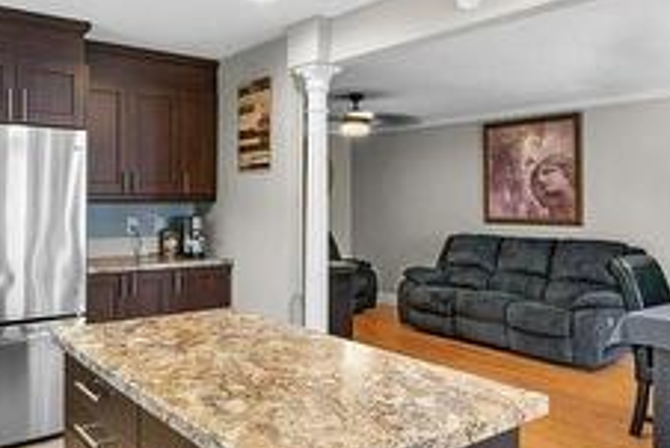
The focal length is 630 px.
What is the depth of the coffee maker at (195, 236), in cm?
460.5
